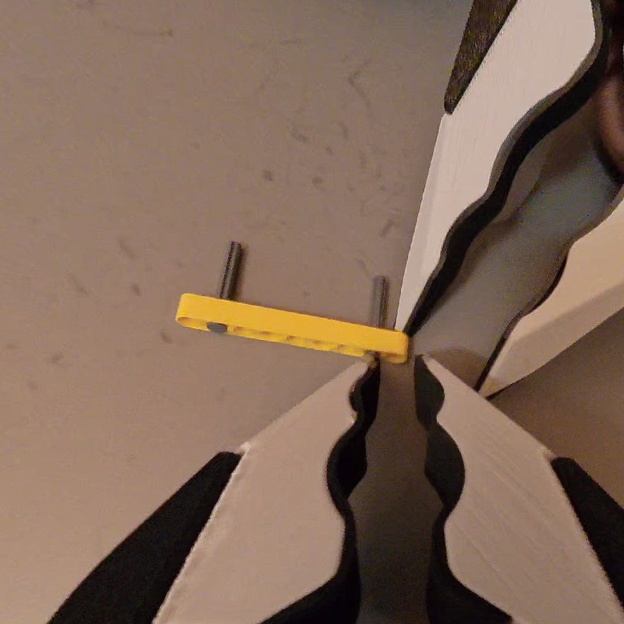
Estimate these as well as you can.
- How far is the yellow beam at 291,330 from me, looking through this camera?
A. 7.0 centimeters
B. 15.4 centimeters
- B
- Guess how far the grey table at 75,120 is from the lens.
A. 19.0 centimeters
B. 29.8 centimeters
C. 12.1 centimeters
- A
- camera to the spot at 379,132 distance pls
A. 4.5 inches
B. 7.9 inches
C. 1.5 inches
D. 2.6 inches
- B
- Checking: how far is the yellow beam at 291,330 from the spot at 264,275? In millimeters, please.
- 25 millimeters.
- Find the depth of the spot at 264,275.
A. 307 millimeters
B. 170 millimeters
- B
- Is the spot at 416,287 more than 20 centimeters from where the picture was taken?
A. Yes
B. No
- B
